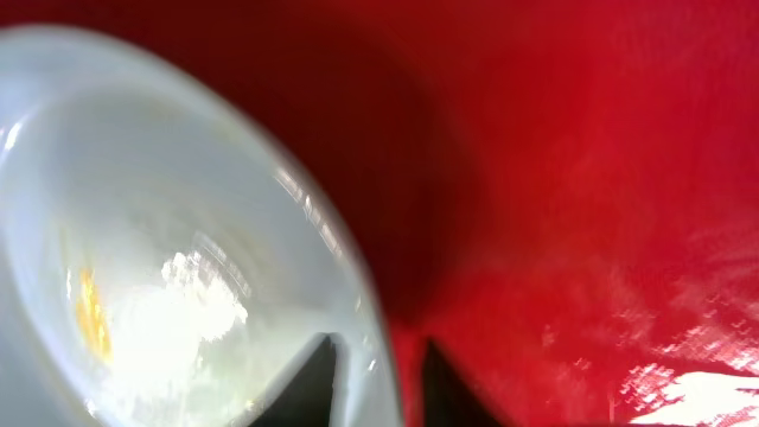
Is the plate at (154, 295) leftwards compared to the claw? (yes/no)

yes

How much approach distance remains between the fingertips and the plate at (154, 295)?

Still 0.032 meters.

